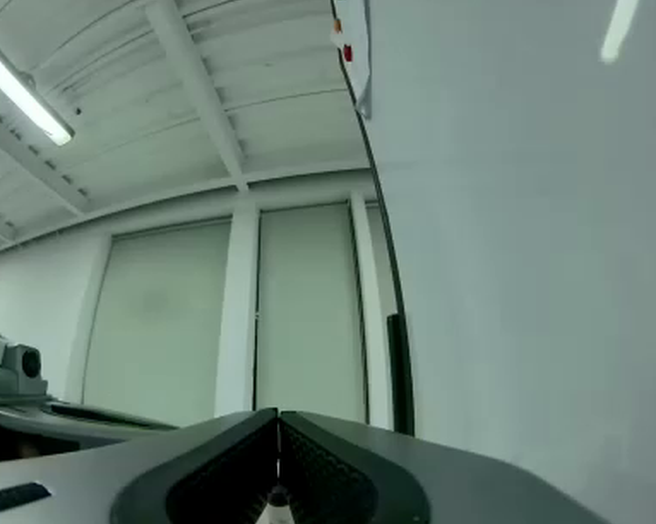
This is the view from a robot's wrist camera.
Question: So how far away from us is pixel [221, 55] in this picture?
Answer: 48.4 inches

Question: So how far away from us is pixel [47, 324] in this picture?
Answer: 61.6 inches

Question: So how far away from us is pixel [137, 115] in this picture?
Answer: 55.3 inches

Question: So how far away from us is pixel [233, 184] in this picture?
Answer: 76.8 inches

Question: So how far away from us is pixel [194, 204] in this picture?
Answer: 79.7 inches

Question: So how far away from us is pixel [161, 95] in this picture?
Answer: 52.4 inches

